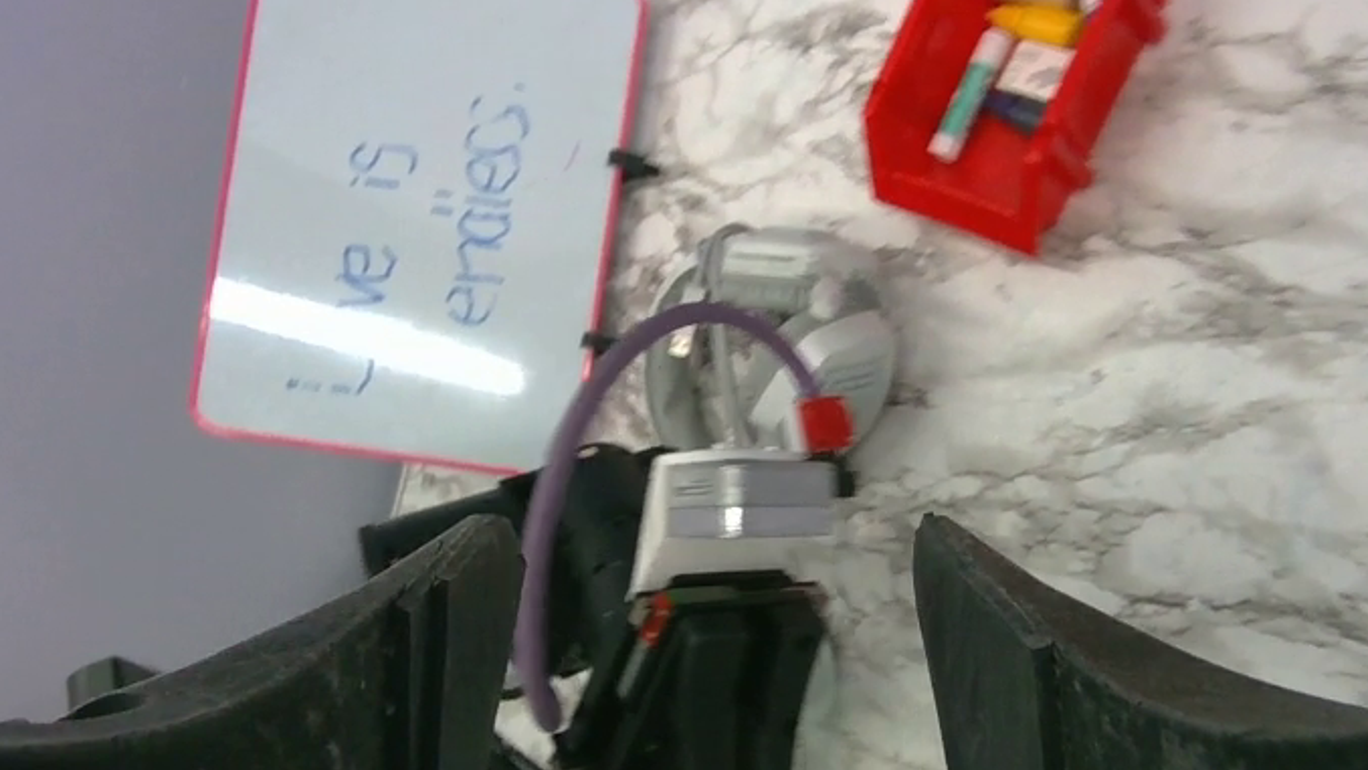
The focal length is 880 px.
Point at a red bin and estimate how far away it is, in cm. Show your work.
Position in the image: (974, 201)
Edge pixels: (905, 15), (1109, 108)
Size in the image = √((1109 - 905)² + (108 - 15)²) = 224 px
True size ≈ 12.9 cm
Distance = focal length · true size / size in the image = 880 · 12.9 / 224 = 50.7 cm
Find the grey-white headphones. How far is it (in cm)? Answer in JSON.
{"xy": [795, 273], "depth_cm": 52.4}
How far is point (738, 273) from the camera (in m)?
0.55
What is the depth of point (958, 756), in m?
0.12
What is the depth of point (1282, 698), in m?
0.07
